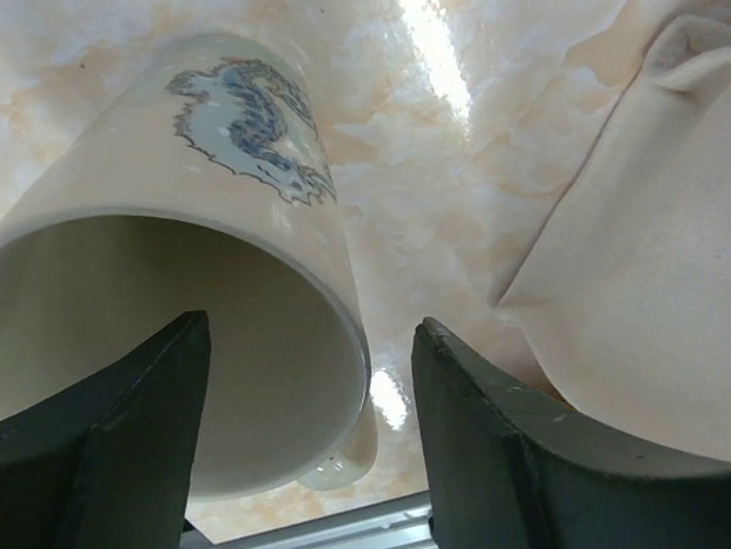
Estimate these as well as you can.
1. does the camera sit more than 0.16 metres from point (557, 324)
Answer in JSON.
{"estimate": true}
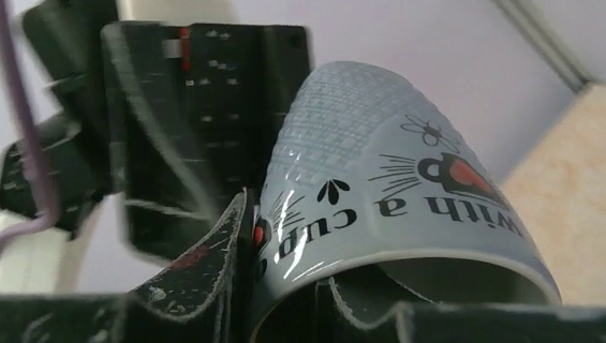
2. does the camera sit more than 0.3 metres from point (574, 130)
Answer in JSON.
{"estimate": true}
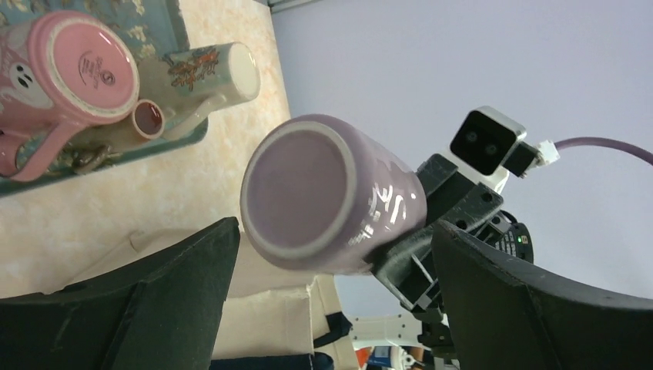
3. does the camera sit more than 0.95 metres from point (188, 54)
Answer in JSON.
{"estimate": false}
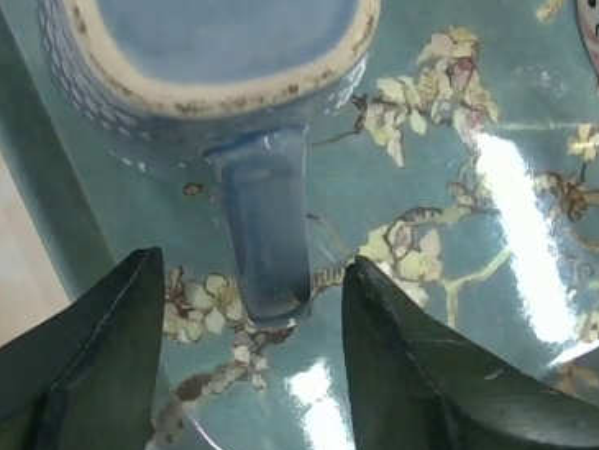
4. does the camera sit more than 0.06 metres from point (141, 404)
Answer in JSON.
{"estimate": true}
